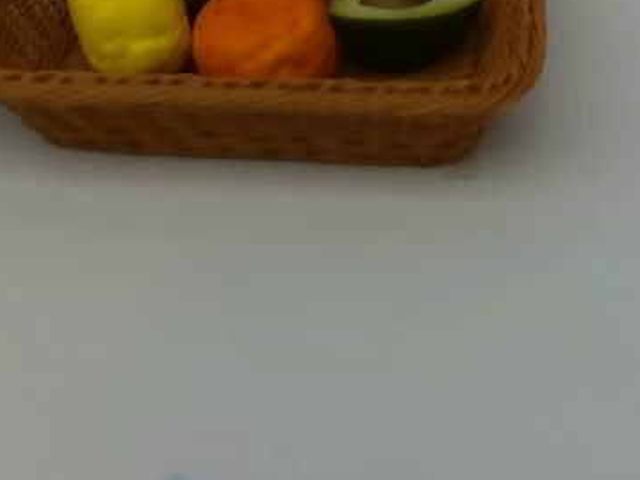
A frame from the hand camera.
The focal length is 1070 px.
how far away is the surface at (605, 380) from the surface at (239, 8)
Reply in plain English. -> It's about 25.9 cm.
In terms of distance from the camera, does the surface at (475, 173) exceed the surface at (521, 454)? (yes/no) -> Yes
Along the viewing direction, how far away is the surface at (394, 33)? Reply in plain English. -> Maybe 56.9 cm.
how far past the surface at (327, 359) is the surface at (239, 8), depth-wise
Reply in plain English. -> Around 7.4 cm, I think.
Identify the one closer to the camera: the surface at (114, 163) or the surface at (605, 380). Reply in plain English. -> The surface at (605, 380) is the nearer one.
